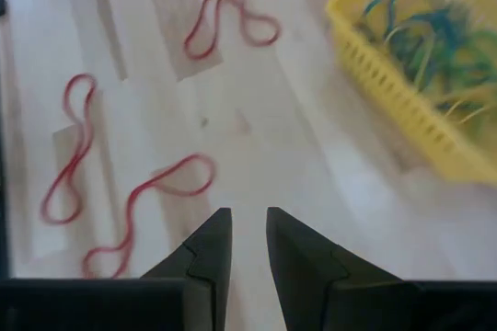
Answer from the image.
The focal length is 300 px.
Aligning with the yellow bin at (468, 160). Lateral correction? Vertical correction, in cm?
right by 12.2 and up by 0.4
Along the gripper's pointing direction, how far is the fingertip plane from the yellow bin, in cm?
5.5
